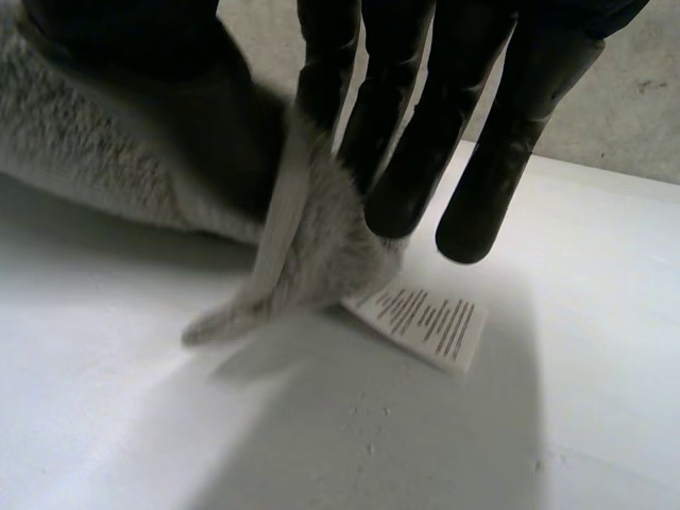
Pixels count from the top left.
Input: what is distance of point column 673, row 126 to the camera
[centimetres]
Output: Approximately 50.8 centimetres.
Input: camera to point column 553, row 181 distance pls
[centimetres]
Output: Approximately 46.2 centimetres.
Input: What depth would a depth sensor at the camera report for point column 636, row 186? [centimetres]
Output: Approximately 48.0 centimetres.
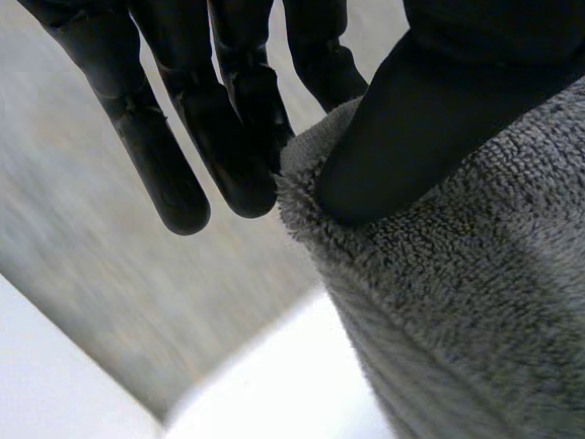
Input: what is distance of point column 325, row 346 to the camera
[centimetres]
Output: Approximately 51.0 centimetres.
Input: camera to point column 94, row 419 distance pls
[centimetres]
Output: Approximately 49.1 centimetres.
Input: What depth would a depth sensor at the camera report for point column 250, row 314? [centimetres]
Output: Approximately 61.7 centimetres.
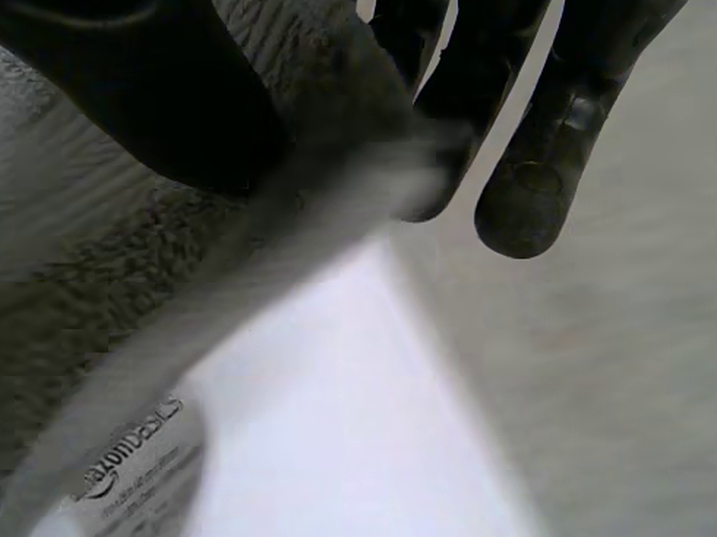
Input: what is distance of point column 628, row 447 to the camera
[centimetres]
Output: Approximately 58.5 centimetres.
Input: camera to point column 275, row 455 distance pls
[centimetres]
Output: Approximately 40.8 centimetres.
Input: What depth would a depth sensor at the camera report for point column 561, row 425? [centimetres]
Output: Approximately 61.2 centimetres.
